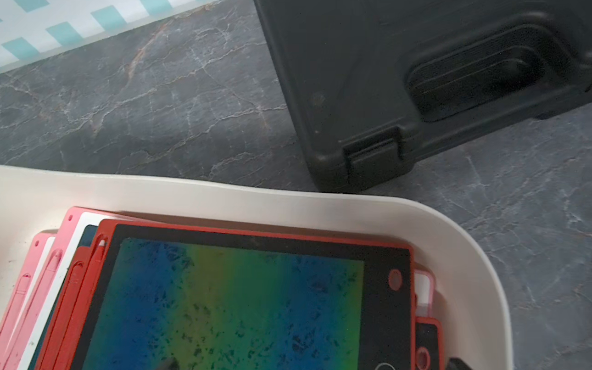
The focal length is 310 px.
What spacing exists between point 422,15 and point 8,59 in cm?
49.9

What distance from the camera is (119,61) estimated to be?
35.5 centimetres

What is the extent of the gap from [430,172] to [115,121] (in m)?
0.298

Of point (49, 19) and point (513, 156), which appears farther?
point (49, 19)

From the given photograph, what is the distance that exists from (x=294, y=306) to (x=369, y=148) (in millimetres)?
99

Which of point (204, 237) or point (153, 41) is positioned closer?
point (204, 237)

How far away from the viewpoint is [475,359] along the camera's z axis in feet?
0.480

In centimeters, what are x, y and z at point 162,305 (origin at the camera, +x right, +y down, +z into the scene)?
(-8.6, 7.4, 20.2)

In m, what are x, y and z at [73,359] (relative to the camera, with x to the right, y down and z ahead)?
(-0.145, 0.107, 0.204)

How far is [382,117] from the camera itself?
181mm

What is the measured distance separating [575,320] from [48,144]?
462mm

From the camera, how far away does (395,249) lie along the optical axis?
0.591ft

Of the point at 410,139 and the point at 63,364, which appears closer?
the point at 410,139

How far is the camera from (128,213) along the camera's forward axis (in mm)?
234

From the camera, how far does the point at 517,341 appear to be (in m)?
0.173

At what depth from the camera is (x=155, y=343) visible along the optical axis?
0.637ft

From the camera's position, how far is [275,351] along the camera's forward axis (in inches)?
6.93

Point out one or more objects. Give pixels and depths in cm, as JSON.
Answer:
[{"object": "black hard case", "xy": [453, 51], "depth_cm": 19.4}]
